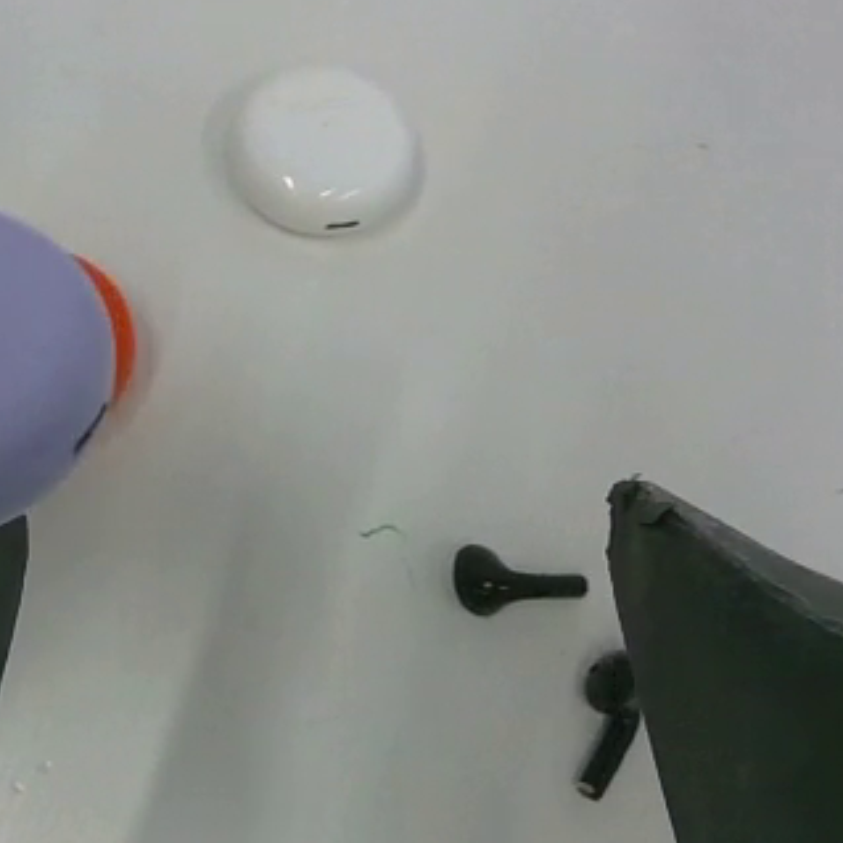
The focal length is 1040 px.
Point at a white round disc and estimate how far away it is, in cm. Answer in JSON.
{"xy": [323, 157], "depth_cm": 26.5}
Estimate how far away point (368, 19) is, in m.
0.311
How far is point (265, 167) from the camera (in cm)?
26.6
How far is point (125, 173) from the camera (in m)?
0.279
